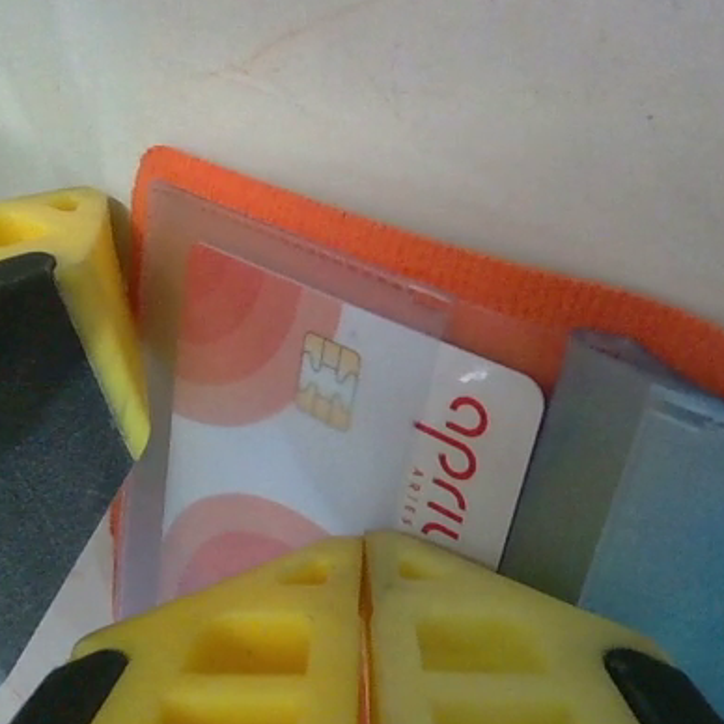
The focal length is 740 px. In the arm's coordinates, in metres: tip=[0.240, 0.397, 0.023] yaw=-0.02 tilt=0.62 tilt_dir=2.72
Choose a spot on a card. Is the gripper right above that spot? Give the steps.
Card: pixel (329, 418)
Going straight down, the gripper lands at: (395, 542)
Error right in the image ≈ -0.010 m
Error up in the image ≈ 0.016 m
Image right, in the arm's axes = (cos(yaw), sin(yaw)) = (cos(-0.02), sin(-0.02)) = (1.000, -0.020)
Image up, in the arm's axes = (-sin(yaw), cos(yaw)) = (0.020, 1.000)
Move = error right × image right + error up × image up = -0.010 × (1.000, -0.020) + 0.016 × (0.020, 1.000) = (-0.010, 0.016) m
Target = tip + move = (0.240, 0.397) + (-0.010, 0.016) = (0.230, 0.413) m
Length of the move = √((-0.010)² + 0.016²) = 0.019 m
Lined up (within 0.02 m)? 0.019 < 0.02, so yes
